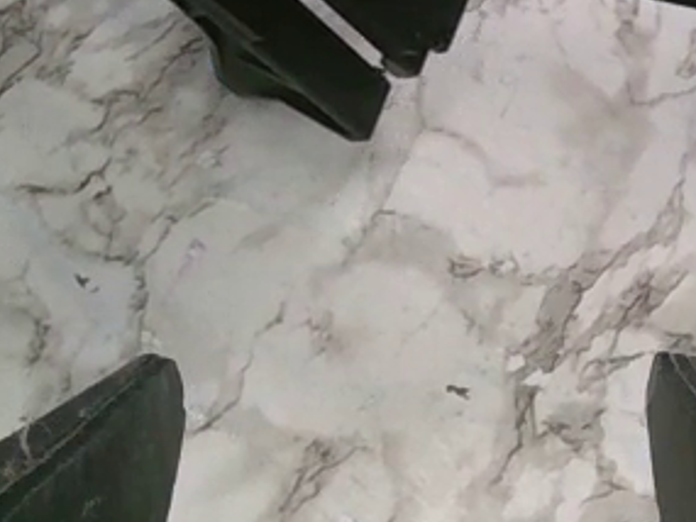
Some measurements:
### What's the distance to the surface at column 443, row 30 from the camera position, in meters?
0.308 m, roughly.

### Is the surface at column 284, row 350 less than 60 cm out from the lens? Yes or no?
Yes.

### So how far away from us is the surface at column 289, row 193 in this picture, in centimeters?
38.7 cm, roughly.

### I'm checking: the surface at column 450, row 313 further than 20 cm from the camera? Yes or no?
Yes.

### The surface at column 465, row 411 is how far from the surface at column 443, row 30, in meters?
Roughly 0.145 m.

